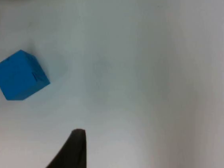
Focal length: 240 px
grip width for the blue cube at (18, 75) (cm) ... 6.4
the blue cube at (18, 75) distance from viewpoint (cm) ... 31.5
